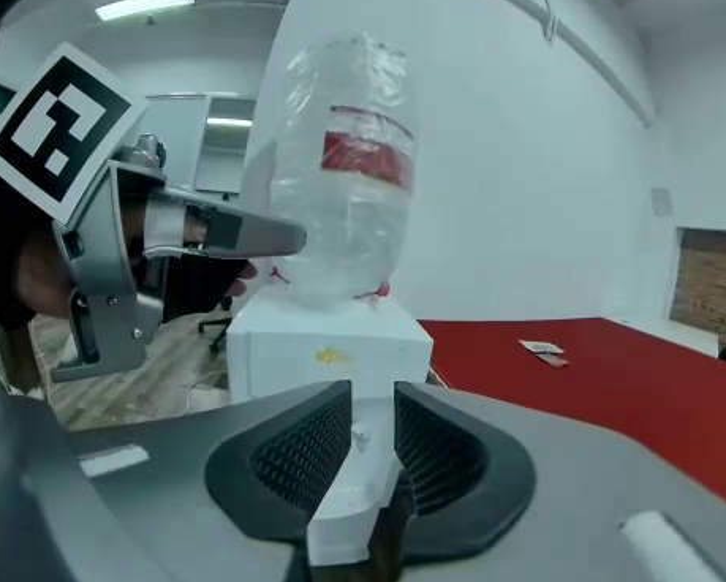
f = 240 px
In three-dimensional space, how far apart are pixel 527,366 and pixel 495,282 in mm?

317mm.

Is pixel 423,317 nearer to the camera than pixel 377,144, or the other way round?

Pixel 377,144.

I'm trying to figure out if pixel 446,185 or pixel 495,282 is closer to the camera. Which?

Pixel 446,185.

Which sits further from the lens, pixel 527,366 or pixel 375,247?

Pixel 527,366.

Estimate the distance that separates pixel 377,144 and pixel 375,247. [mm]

150mm.

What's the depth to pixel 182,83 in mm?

1493mm.

